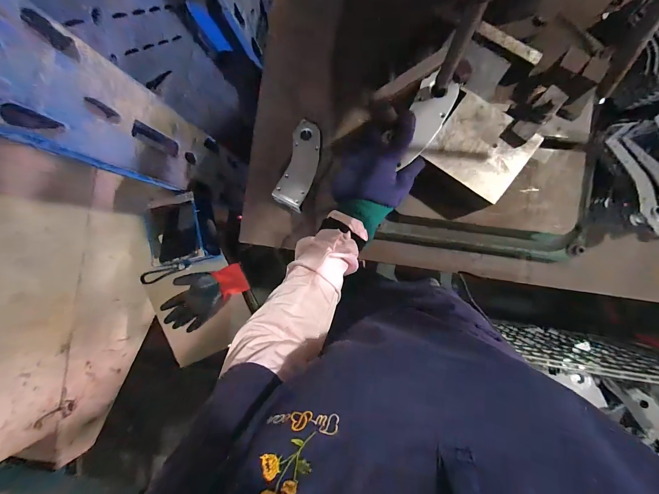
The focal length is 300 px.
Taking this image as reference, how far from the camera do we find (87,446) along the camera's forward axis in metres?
0.714

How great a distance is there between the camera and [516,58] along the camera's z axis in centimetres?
47.8

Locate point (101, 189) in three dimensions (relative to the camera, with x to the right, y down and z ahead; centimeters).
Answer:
(-50.7, -12.7, 67.6)

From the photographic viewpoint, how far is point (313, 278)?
1.258ft

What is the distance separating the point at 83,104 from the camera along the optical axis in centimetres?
42.6

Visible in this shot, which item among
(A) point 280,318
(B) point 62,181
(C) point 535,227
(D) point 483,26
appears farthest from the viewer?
(B) point 62,181

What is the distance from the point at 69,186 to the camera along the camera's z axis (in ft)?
1.983

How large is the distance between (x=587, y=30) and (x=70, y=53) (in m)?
0.734

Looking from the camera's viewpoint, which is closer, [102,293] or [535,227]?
[535,227]

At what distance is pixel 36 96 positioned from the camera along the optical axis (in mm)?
363

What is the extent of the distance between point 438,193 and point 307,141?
27.4 cm

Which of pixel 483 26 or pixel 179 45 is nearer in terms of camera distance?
pixel 483 26

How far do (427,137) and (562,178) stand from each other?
0.255 m

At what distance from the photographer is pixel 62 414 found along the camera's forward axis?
644 millimetres

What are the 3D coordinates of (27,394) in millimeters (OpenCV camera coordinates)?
(-566, 277, 572)

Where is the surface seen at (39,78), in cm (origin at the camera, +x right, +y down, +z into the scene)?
(-34.3, -19.9, 36.0)

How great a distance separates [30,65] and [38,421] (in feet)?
2.092

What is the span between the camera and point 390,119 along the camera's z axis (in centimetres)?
45.0

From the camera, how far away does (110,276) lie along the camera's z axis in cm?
74.8

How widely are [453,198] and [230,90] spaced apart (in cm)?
75.7

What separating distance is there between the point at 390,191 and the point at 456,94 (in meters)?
0.172

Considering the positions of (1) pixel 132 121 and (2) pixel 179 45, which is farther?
(2) pixel 179 45

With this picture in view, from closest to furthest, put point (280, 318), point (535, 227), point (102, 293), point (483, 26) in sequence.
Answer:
point (280, 318) < point (483, 26) < point (535, 227) < point (102, 293)
